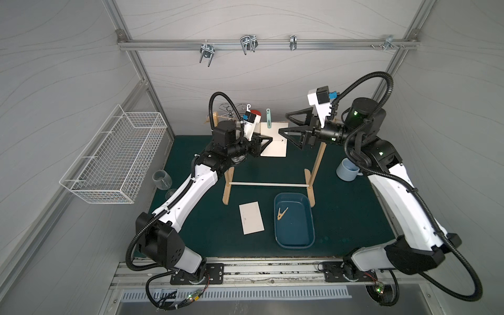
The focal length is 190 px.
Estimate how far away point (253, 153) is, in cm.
65.8
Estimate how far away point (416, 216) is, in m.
0.397
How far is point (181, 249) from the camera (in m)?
0.466
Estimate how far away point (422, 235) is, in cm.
39.2
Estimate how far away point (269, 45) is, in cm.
81.5
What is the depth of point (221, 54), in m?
0.866
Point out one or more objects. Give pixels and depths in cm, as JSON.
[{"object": "white wire basket", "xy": [124, 151], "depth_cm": 73.6}, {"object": "right metal bracket", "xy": [389, 42], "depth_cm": 78.6}, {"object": "small metal bracket", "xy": [293, 45], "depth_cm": 79.6}, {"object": "aluminium cross bar", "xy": [408, 44], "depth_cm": 80.6}]
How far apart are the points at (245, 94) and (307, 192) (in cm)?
57.3
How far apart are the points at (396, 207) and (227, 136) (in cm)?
45.6
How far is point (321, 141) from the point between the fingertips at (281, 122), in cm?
11.9
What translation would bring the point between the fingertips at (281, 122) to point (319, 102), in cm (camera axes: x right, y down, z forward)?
7.8, -3.3, -8.6
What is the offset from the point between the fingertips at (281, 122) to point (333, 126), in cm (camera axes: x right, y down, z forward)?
12.4, 1.9, -5.3
